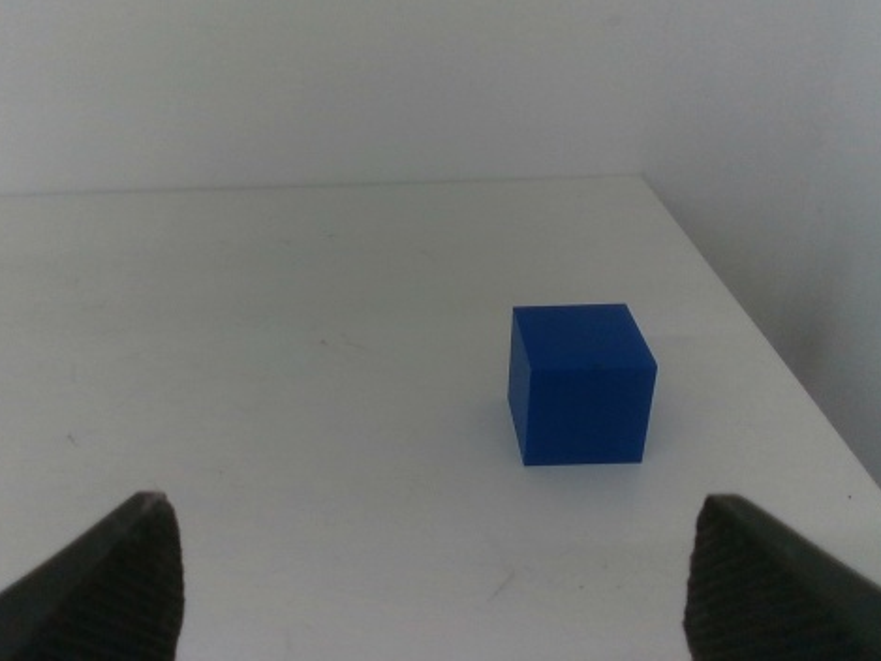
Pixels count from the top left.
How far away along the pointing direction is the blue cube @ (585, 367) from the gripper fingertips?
21.3 centimeters
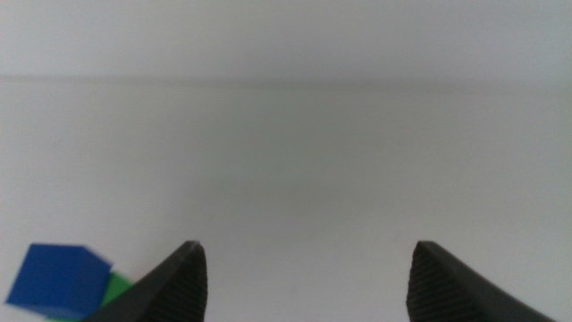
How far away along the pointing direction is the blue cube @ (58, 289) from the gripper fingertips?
17.9 centimeters
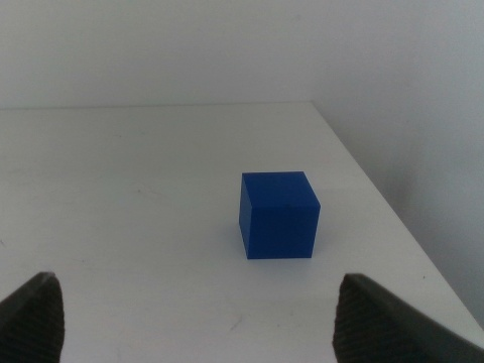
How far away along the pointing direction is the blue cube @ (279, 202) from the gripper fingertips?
21.6 centimeters
